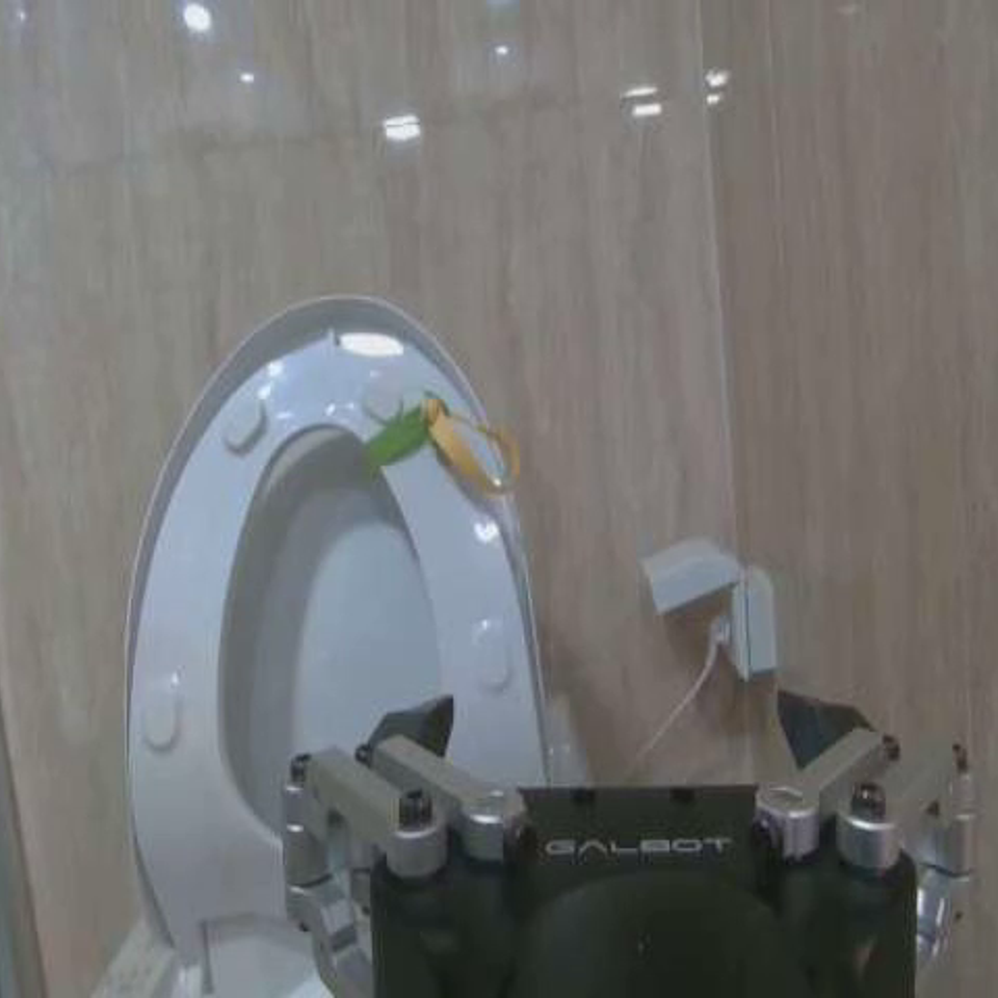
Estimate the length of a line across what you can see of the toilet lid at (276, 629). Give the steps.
Real size ≈ 36.7 cm
Edge pixels: (127, 646), (528, 601)
Size in pixels = √((528 − 127)² + (646 − 601)²) = 404 px
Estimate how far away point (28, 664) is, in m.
0.936
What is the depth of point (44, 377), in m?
0.908
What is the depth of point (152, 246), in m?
0.905
